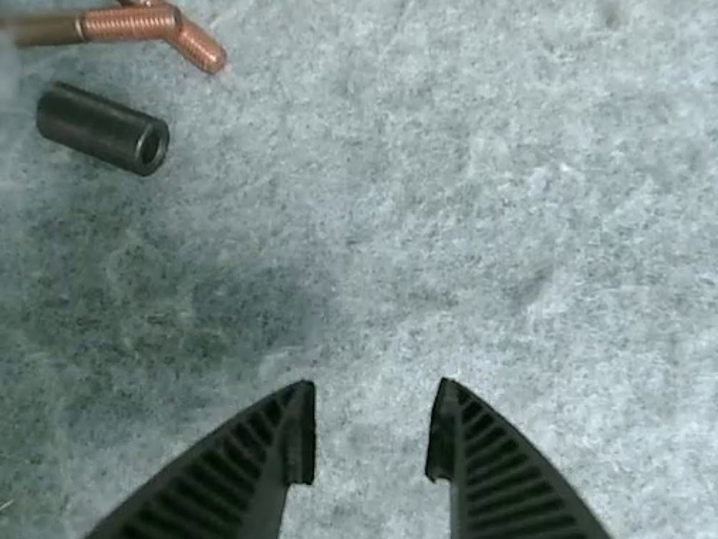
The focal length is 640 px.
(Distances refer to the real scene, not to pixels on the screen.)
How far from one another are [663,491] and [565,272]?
0.212 ft

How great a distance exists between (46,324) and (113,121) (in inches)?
2.46

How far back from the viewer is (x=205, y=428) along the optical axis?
18.0cm

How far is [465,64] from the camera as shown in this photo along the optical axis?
20.0 centimetres

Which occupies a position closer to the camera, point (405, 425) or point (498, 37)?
point (405, 425)

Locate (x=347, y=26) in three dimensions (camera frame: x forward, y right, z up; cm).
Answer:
(20.4, -0.4, 7.7)

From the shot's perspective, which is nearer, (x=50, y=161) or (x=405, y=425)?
(x=405, y=425)

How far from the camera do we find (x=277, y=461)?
4.37 inches

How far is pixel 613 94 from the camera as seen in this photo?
19.7 centimetres

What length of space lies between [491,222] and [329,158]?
0.05 meters

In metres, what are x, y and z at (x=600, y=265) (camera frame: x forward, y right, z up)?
(0.186, 0.070, 0.001)

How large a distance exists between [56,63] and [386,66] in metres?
0.10

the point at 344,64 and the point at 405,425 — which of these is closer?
the point at 405,425

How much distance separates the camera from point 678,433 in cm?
17.5

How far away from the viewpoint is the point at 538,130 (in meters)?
0.20

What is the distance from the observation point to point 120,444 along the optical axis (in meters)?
0.18

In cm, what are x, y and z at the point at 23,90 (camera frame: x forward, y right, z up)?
(20.3, -10.5, 5.6)

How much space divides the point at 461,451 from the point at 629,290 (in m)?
0.10

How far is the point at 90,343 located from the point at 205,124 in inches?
2.92

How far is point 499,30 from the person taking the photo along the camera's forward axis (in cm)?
20.2

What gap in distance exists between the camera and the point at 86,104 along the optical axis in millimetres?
187
